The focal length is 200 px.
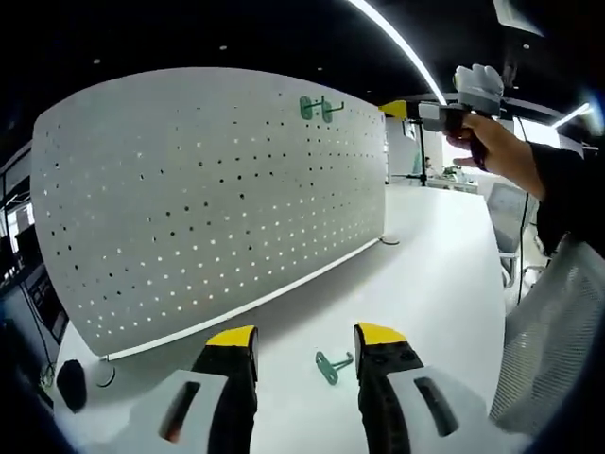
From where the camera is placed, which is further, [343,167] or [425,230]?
[425,230]

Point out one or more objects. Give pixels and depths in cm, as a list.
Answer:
- pegboard (208, 189): 22.9 cm
- loose hook (332, 368): 17.2 cm

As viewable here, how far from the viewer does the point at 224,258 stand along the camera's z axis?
263mm

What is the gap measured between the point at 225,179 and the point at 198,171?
3.8cm

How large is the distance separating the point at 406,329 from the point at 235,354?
24.4cm

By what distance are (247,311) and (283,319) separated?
2.51 inches

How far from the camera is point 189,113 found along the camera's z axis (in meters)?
0.185

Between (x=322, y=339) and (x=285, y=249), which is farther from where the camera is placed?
(x=285, y=249)

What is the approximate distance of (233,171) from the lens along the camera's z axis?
24.5 centimetres

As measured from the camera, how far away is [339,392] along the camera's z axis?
0.158m

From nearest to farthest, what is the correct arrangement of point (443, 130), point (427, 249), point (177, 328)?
1. point (443, 130)
2. point (177, 328)
3. point (427, 249)

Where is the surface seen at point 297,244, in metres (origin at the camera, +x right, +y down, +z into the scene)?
(-0.013, 0.019, 0.345)

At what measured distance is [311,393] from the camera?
0.524 ft

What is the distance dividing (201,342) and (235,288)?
10.0 centimetres

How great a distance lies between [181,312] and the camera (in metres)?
0.230

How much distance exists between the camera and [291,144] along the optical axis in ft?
0.963

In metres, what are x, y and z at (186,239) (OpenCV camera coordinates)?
(-0.149, 0.008, 0.222)

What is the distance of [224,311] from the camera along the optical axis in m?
0.276
